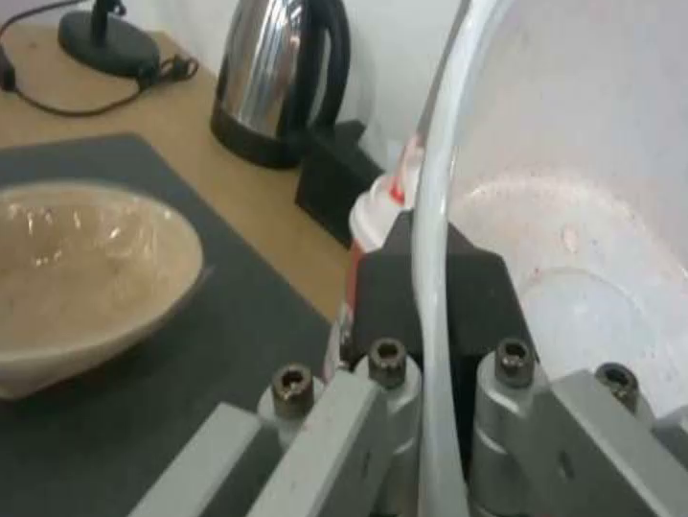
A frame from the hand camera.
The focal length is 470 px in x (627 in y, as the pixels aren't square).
Which is farther from the spot the photo was taken from, the spot at 377,21 or the spot at 85,457? Tell me briefly.
Answer:
Probably the spot at 377,21.
How far from the camera would you say the spot at 76,497 is? Answer in centimeters. Tell me briefly.
Answer:
33.2 cm.
The spot at 374,153 is how far from the camera? Answer in centimeters. Tell me briefly.
Answer:
Estimated at 68.9 cm.
